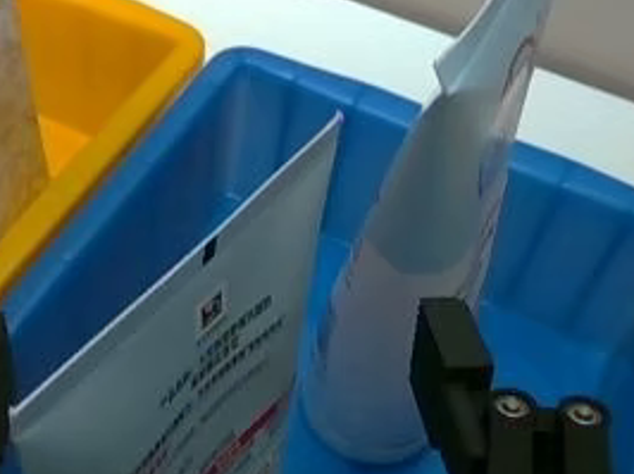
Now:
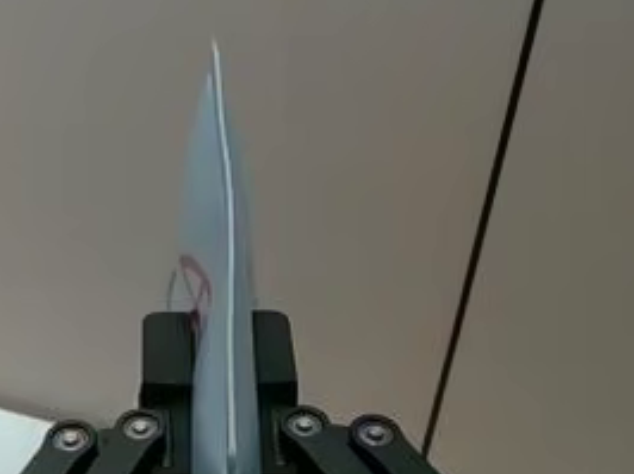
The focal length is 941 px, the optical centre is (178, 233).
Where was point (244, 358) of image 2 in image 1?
moved
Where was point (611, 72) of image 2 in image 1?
out of view
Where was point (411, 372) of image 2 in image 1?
out of view
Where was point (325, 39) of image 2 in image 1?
out of view
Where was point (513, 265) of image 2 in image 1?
out of view
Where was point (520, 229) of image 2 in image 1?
out of view
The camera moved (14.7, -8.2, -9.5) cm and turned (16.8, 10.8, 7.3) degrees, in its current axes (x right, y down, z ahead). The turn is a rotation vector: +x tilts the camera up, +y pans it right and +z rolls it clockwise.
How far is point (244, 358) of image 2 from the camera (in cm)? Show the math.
Same point in image 1: it moved, so can't triangulate
Depth ≈ 15.7 cm
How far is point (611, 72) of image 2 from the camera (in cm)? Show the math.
Same point in image 1: out of view, so can't triangulate
Depth ≈ 35.0 cm
